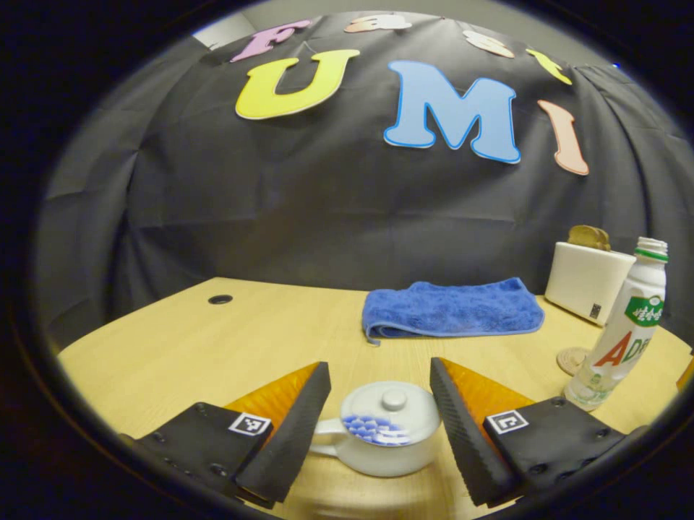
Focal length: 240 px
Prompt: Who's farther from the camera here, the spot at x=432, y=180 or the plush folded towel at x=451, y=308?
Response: The spot at x=432, y=180.

